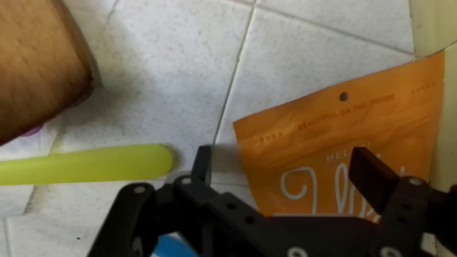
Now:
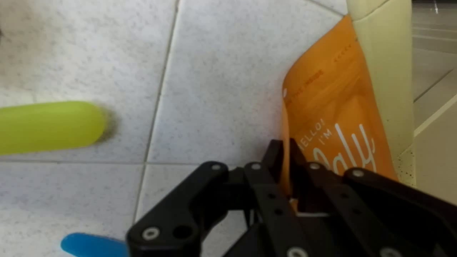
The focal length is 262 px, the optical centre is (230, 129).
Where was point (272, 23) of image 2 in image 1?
[328, 65]
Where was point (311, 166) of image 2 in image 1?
on the gripper
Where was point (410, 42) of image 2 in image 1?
out of view
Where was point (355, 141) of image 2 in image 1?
hidden
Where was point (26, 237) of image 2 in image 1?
hidden
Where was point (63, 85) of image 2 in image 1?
[143, 123]
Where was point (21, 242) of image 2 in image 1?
hidden
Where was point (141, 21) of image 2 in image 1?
[207, 71]
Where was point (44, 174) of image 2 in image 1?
hidden
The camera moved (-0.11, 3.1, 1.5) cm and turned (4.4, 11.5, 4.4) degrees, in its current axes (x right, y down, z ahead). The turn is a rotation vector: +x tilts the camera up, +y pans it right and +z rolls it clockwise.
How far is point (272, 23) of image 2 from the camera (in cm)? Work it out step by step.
In image 1: (328, 65)
Lens distortion: small
Corrected for the turn = (328, 65) rotated by (-4.4, -11.5, -4.4) degrees = (266, 84)
Parallax in y = 84 − 23 = 61 px
Pixels from centre = 84 − 129 = -45 px
Depth = (focal length × move down − pixels from centre × move ahead) / parallax = (262 × 3.1 − (-45) × 1.5) / 61 = (812.2 − (-67.5)) / 61 = 879.7 / 61 = 14.4 cm
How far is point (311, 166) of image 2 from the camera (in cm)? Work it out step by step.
In image 1: it moves with the camera, so can't triangulate
Depth ≈ 12.8 cm
